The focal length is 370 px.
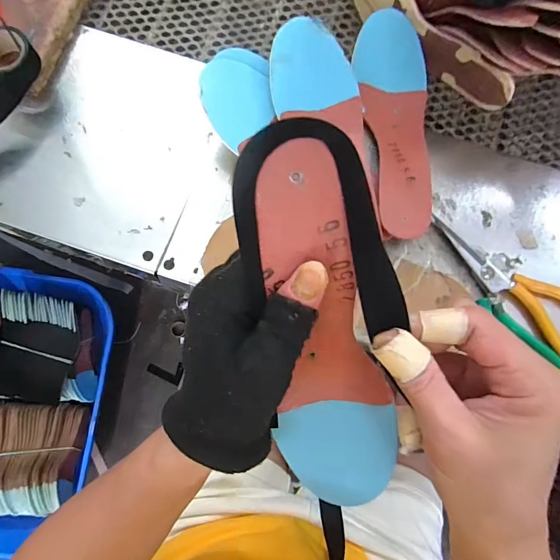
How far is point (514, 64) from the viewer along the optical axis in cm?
37.1

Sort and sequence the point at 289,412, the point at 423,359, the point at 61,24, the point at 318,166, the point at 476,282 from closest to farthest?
1. the point at 318,166
2. the point at 423,359
3. the point at 289,412
4. the point at 476,282
5. the point at 61,24

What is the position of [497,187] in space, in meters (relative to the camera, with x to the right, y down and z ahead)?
(0.217, -0.092, 0.396)

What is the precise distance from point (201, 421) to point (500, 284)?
12.17 inches

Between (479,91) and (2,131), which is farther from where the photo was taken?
(479,91)

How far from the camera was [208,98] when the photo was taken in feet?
1.151

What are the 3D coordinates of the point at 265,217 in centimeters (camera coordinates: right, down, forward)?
(-0.6, -2.6, 15.8)

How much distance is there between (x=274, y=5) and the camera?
0.472m

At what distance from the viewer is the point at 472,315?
6.70 inches

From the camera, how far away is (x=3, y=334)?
81.0 cm

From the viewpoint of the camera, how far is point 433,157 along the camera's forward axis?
16.32 inches

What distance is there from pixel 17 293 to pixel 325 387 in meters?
0.825

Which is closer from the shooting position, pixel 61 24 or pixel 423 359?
pixel 423 359

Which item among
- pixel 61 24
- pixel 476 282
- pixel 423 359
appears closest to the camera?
pixel 423 359

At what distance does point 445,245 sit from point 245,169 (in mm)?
282

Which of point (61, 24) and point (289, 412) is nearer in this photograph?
point (289, 412)

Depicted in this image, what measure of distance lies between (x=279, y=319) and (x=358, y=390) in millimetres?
86

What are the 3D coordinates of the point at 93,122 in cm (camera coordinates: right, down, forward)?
(-19.5, -16.4, 39.3)

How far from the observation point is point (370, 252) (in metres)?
0.166

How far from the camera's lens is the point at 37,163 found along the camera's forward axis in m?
0.383

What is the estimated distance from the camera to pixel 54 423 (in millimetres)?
831

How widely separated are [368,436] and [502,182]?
0.311 meters

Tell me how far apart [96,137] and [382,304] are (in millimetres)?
362
